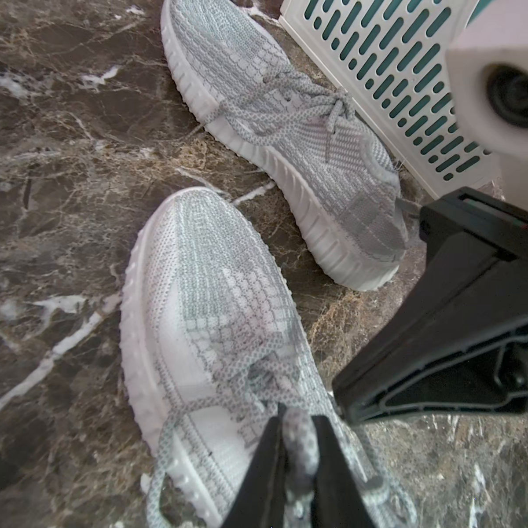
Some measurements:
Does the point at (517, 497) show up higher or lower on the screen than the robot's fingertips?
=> Lower.
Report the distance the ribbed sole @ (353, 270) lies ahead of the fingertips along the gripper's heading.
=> 4.8 in.
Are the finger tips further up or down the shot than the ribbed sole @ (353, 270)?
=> Down.
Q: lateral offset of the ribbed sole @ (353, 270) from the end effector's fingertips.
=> 1.5 in right.
